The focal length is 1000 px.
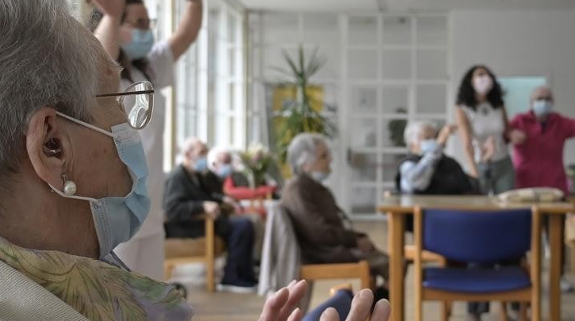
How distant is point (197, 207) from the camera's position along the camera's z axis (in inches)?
283

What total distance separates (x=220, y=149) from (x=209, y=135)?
2.70 metres

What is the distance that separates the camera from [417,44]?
52.1ft

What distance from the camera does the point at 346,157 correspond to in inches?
626

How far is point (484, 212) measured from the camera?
14.8 ft

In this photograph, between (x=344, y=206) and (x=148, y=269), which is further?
(x=344, y=206)

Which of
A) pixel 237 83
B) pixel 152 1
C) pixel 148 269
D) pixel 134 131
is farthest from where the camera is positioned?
pixel 237 83

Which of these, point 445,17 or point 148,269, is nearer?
point 148,269

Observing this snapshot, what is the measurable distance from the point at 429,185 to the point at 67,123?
519 cm

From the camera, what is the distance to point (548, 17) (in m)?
15.3

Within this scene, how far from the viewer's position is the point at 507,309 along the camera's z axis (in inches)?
226

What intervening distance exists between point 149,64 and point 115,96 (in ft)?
7.27

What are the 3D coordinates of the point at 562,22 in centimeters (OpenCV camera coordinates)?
(412, -207, 1531)

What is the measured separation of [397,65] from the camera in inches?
627

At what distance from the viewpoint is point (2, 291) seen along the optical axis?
999 mm

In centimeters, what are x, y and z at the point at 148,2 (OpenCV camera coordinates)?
(-135, -154, 971)

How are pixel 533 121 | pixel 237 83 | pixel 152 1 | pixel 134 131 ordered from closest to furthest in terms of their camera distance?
pixel 134 131 < pixel 533 121 < pixel 152 1 < pixel 237 83

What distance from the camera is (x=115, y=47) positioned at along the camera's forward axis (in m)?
2.97

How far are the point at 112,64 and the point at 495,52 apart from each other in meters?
14.6

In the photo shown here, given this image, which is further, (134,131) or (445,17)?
(445,17)

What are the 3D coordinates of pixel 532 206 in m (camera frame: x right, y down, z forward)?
(1.15, 0.22, 4.76)

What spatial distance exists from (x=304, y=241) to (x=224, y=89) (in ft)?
30.1

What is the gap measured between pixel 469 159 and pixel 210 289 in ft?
6.85
